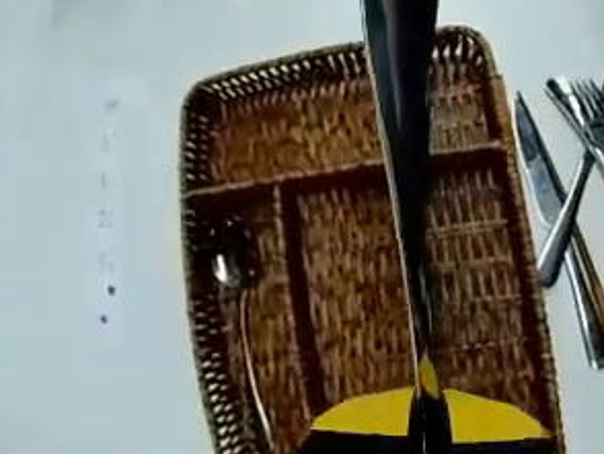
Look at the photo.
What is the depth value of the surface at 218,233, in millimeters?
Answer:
About 366 mm.
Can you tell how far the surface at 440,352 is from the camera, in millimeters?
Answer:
Maybe 305 mm.
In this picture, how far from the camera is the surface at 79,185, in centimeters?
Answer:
About 46.7 cm.
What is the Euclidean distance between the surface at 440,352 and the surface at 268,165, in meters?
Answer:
I'd say 0.207 m.
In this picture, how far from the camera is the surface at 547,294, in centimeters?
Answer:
Roughly 29.0 cm from the viewpoint.
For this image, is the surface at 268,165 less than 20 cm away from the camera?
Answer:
no
